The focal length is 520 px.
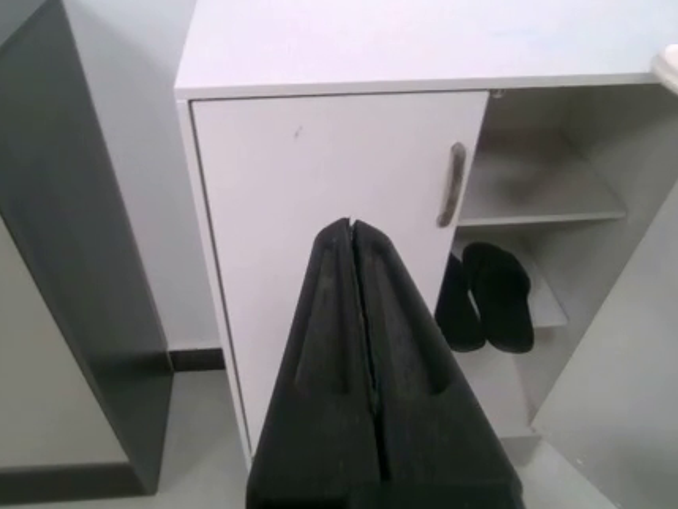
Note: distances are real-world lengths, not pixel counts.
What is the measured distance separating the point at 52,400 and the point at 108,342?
3.74 inches

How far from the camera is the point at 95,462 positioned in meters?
0.73

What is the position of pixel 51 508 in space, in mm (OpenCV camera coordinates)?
(-466, 411, 802)

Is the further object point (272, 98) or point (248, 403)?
point (248, 403)

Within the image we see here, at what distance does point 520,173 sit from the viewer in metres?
0.65

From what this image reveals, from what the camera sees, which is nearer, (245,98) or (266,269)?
(245,98)

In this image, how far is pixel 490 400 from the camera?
848 mm

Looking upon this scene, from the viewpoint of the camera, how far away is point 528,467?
905 millimetres

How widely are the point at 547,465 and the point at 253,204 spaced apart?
753mm

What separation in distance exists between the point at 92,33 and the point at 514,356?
79.0 centimetres

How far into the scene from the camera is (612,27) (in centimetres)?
48.0

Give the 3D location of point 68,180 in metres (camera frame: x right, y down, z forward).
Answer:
(-0.303, -0.082, 0.562)

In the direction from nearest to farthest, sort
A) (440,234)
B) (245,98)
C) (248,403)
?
(245,98) < (440,234) < (248,403)

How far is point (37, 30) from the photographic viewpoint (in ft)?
1.63

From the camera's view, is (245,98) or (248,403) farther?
(248,403)

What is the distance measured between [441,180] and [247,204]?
0.17m

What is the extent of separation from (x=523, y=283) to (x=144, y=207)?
0.56 m

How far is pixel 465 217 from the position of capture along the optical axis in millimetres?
586

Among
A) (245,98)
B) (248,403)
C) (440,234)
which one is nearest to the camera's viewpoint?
(245,98)

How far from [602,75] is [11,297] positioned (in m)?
0.58

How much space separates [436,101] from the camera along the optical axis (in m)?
0.42

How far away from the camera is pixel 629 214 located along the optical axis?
590mm

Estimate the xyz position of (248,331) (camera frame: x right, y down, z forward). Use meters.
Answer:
(-0.102, 0.086, 0.574)
